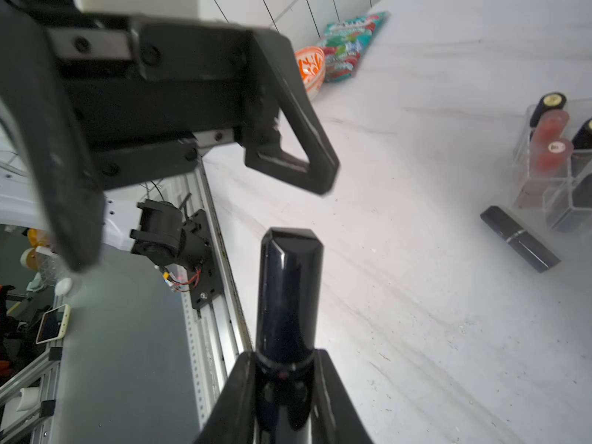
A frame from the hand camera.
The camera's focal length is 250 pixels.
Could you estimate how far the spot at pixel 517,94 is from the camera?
340mm

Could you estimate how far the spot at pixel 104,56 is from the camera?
92mm

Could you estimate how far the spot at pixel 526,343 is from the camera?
251mm

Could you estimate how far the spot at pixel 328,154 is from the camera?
119mm

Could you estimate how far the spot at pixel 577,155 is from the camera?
256mm

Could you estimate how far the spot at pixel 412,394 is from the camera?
273mm

